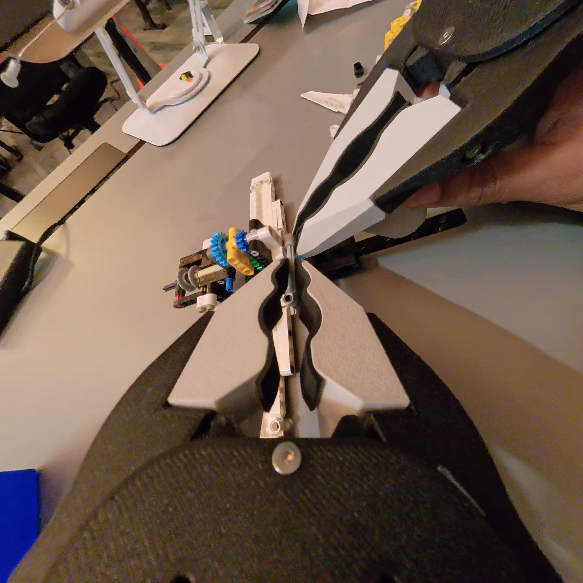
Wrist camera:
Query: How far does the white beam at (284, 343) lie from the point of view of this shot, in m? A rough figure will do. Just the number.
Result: 0.17
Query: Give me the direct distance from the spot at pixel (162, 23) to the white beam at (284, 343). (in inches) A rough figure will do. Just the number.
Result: 189
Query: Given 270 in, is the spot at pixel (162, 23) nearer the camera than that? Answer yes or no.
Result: yes
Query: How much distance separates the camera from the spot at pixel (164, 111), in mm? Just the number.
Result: 388
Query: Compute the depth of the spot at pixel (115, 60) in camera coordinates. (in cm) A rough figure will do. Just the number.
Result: 30
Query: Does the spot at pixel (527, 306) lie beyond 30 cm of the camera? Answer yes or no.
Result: no
